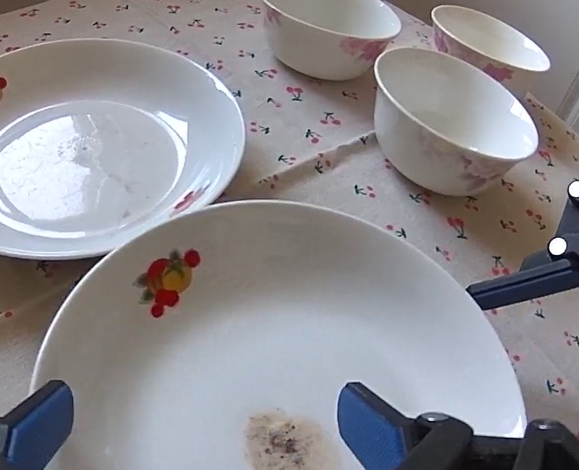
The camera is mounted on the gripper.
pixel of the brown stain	287,452
